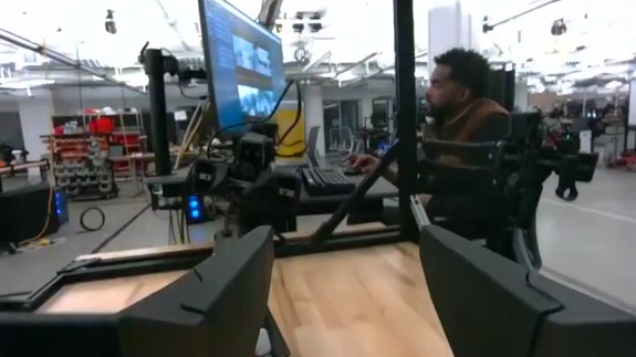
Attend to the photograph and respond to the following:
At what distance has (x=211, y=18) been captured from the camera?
35.76 inches

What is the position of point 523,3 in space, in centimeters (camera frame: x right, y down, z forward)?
(240.5, -204.5, 414.8)

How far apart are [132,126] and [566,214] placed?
16.939ft

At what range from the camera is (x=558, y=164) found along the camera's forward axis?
704mm

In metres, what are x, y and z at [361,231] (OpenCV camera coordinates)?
(0.098, 0.121, 0.819)

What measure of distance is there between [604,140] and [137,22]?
19.943 ft

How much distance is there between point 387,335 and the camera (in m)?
0.455

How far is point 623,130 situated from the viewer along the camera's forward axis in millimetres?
4627

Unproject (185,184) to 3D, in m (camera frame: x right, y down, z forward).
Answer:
(-0.373, 0.015, 1.004)

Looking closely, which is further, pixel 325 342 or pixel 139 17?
pixel 139 17

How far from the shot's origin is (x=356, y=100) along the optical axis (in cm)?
453.4

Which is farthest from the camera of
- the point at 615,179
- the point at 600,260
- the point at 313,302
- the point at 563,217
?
the point at 615,179

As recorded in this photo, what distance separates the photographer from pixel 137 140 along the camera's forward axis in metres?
4.812

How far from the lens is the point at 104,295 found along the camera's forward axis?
0.606 metres

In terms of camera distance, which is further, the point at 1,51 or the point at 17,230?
the point at 1,51

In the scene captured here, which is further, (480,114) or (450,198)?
(480,114)

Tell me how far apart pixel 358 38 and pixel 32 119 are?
4.309 m

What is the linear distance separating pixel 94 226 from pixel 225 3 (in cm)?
374.3

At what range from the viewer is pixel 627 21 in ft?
13.949

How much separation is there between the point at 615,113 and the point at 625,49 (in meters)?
0.790

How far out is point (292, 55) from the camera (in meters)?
4.668

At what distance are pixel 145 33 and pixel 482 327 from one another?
502.6 centimetres

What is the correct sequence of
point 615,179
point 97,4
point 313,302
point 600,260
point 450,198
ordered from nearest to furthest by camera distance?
1. point 313,302
2. point 450,198
3. point 600,260
4. point 97,4
5. point 615,179
